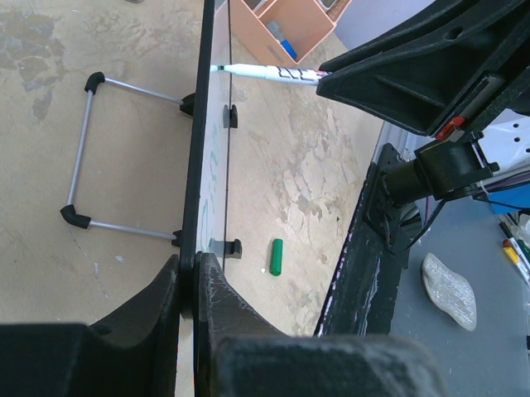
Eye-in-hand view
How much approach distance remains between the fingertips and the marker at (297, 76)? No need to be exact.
15 cm
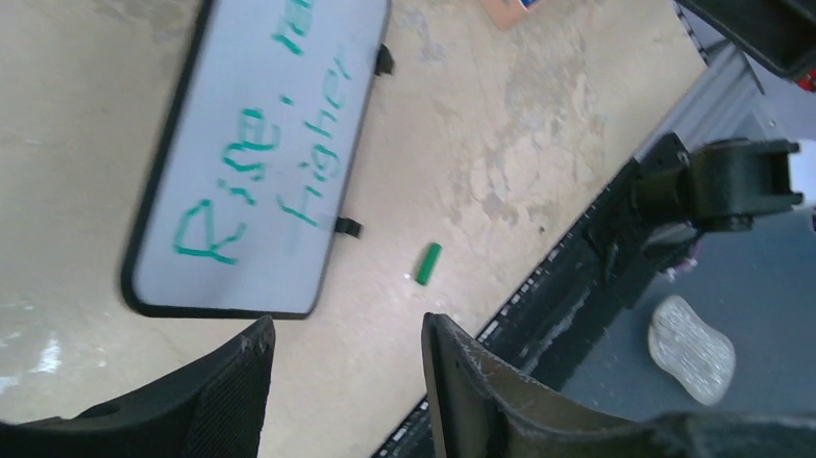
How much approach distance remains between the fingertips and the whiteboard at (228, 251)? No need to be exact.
8 cm
